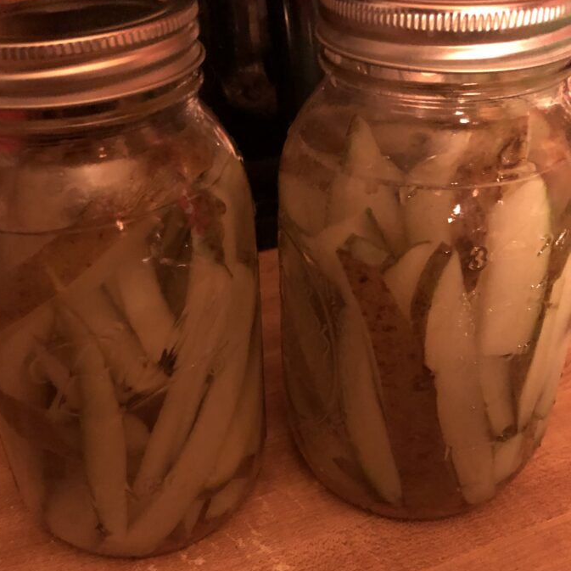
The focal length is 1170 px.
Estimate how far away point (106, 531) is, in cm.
37.0
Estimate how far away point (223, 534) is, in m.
0.39
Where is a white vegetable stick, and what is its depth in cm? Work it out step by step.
Location: (199, 436)
Endpoints: (144, 553), (251, 277)
Size in pixels = √((251 - 144)² + (553 - 277)²) = 296 px
Actual size ≈ 9.3 cm
Distance = focal length × actual size / size in pixels = 1170 × 9.3 / 296 = 36.8 cm
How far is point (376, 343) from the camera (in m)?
0.35
